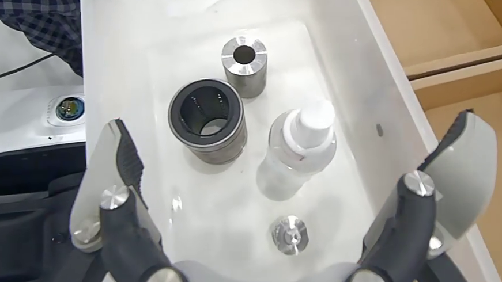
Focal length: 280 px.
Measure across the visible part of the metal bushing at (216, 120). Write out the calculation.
Real size ≈ 4.9 cm
Endpoints: (170, 127), (244, 117)
Size in pixels = √((244 - 170)² + (127 - 117)²) = 75 px
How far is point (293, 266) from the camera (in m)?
0.214
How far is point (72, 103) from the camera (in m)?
0.477
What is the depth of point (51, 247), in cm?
46.7
